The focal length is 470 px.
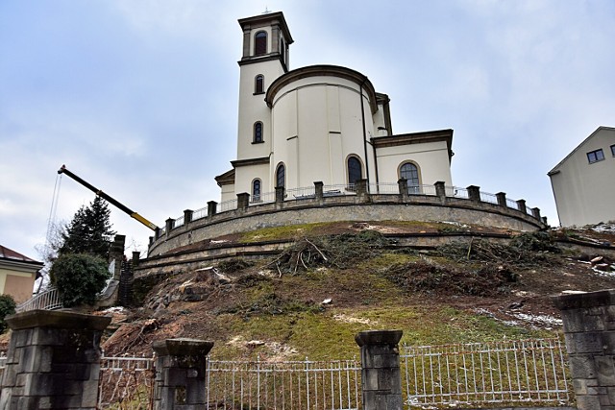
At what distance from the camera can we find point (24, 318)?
5.53 m

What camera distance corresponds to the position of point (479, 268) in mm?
17109

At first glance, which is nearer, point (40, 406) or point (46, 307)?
point (40, 406)

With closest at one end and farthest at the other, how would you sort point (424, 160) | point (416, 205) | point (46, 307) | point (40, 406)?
point (40, 406), point (46, 307), point (416, 205), point (424, 160)

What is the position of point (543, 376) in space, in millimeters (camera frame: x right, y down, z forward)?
(4580, 3339, 9117)

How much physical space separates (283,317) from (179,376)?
7.00 m

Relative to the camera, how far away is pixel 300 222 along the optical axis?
25000 millimetres

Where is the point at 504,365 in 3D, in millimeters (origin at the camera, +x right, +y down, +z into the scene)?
(4116, 3345, 9789)

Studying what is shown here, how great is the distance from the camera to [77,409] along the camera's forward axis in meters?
5.46

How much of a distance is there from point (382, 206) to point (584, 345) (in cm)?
1810

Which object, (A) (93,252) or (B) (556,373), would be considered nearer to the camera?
(B) (556,373)

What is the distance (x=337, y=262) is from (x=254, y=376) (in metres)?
8.22

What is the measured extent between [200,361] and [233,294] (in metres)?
9.34

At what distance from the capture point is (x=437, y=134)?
32094 mm

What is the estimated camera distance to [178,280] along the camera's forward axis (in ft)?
65.3

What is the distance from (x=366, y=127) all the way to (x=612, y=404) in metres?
27.7

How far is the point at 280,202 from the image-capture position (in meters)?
25.6

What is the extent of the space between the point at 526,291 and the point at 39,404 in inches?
536

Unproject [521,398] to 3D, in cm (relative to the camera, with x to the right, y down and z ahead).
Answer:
(371, 337, 816)

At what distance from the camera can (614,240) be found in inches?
945

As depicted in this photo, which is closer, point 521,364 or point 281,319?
point 521,364

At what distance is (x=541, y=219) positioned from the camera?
98.7 ft

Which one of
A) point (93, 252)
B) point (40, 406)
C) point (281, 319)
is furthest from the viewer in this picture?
point (93, 252)
